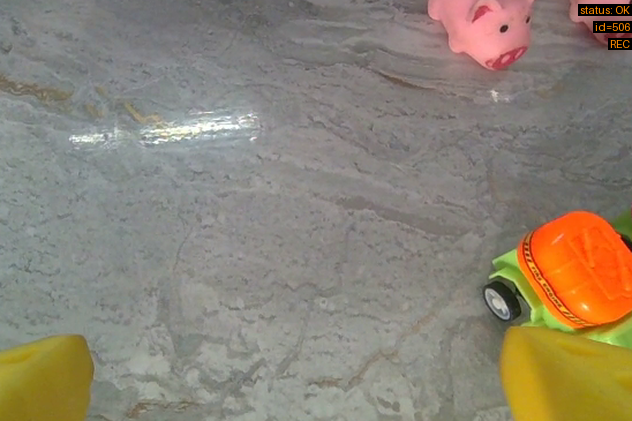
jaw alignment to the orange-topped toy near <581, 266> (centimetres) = right by 7.6, up by 0.2
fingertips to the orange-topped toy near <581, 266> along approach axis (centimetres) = 2.9
